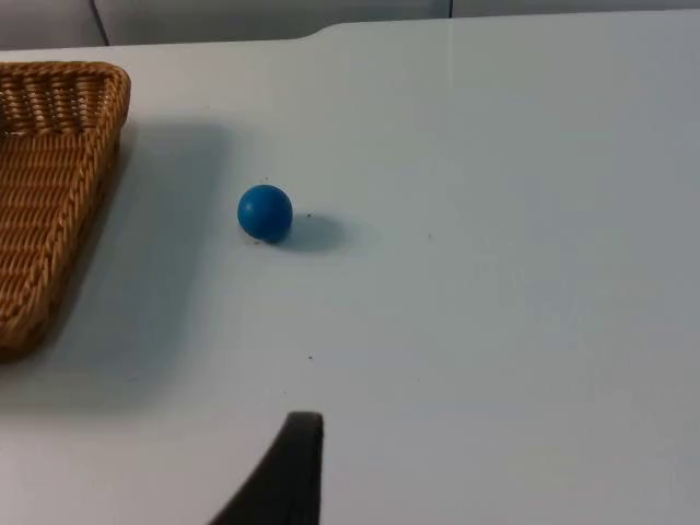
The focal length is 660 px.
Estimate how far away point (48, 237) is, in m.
0.473
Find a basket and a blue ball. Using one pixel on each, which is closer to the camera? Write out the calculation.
Basket: pixel (63, 109), depth: about 59.5 cm
Blue ball: pixel (266, 205), depth: about 50.0 cm
Compare the depths: 50.0 < 59.5
Closer to the camera: blue ball
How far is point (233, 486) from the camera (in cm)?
39.5
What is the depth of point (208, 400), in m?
0.434
